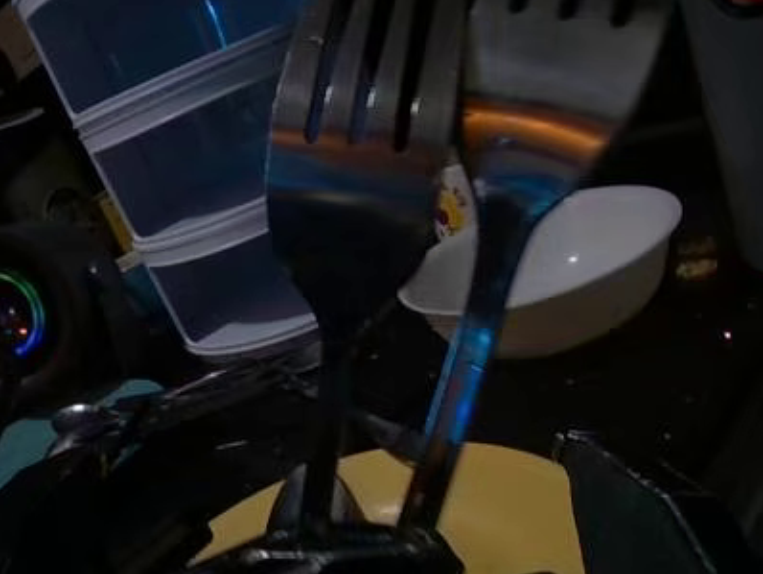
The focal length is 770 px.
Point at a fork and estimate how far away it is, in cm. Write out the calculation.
Pixel: (369, 98)
Endpoints: (269, 200), (431, 218)
Span in the image = sqrt((431 - 269)**2 + (218 - 200)**2) = 163 px
Actual span ~ 2.6 cm
Depth = focal length * actual span / span in the image = 770 * 2.6 / 163 = 12.3 cm
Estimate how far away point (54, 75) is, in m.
0.561
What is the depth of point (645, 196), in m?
0.424
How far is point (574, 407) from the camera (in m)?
0.359
